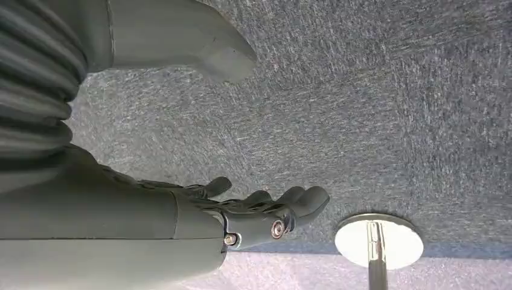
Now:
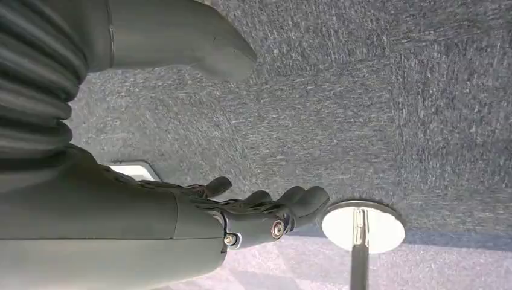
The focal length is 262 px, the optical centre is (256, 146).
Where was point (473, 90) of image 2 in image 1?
[479, 92]
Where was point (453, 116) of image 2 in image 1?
[461, 120]
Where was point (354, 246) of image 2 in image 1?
[371, 262]
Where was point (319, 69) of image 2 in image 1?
[320, 81]
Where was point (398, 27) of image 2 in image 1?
[396, 34]
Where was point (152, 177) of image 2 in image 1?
hidden
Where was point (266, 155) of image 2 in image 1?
[273, 171]
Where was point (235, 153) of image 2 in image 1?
[242, 171]
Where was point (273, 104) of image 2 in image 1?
[276, 119]
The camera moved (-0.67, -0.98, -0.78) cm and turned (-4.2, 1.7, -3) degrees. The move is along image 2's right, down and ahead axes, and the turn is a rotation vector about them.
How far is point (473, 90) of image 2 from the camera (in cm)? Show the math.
In image 1: (479, 92)
Lens distortion: small
Corrected for the turn = (479, 92) rotated by (4.2, -1.7, 3) degrees = (472, 85)
Disparity in y = 85 - 90 = -5 px, too small to triangulate
Depth ~ 62.2 cm
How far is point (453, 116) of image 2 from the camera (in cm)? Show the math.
In image 1: (461, 120)
Lens distortion: small
Corrected for the turn = (461, 120) rotated by (4.2, -1.7, 3) degrees = (452, 112)
Disparity in y = 112 - 116 = -4 px, too small to triangulate
Depth ~ 67.6 cm
